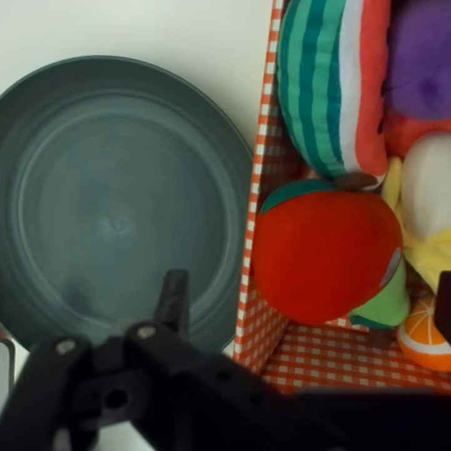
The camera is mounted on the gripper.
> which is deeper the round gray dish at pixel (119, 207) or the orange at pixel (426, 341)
The round gray dish is farther.
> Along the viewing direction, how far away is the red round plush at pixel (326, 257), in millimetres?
226 mm.
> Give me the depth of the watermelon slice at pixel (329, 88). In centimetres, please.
Roughly 21.6 cm.
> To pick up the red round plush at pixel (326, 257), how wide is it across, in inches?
My estimate is 3.2 in.
